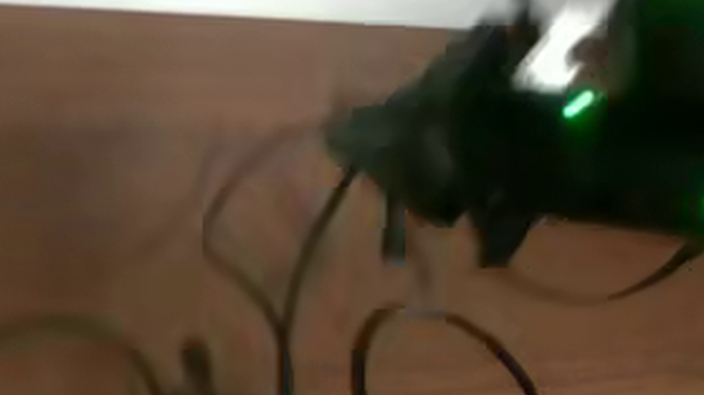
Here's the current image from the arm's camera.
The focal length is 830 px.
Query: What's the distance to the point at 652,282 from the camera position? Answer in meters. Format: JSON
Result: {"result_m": 0.746}
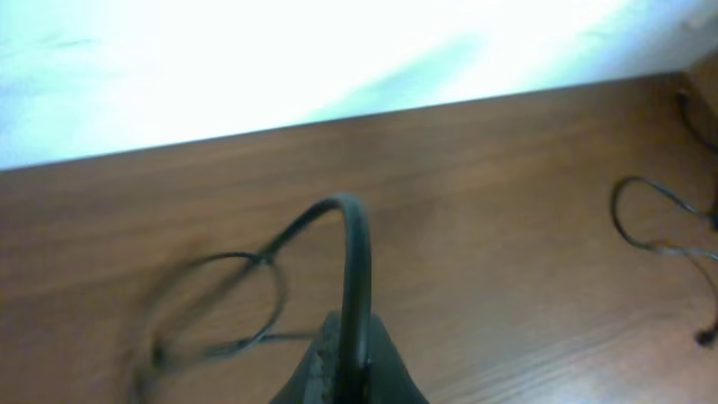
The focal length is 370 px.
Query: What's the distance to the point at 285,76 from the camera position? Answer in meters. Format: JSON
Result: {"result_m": 0.425}
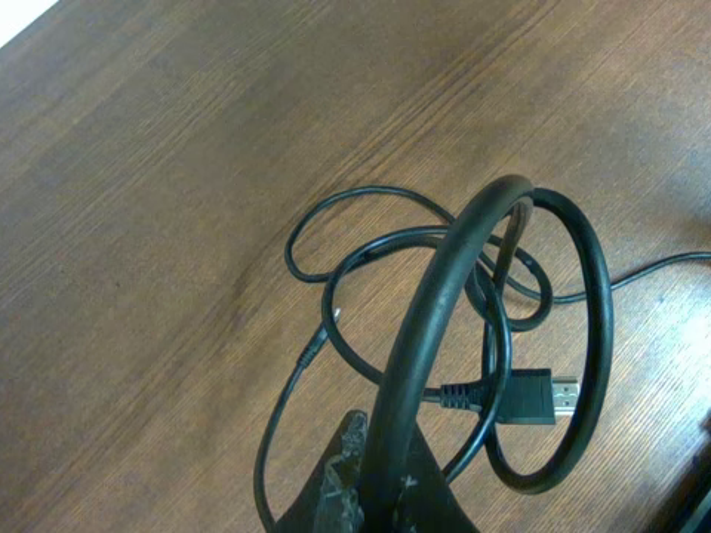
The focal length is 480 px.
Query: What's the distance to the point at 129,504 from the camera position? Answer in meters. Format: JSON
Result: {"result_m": 0.375}
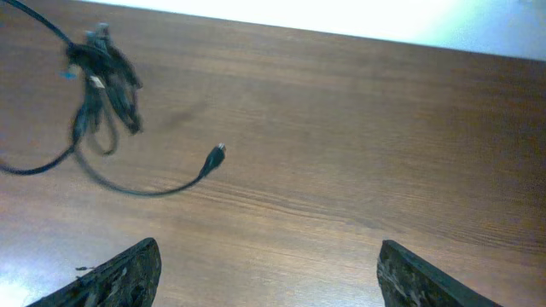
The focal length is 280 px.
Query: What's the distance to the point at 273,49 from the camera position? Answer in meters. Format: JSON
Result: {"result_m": 0.623}
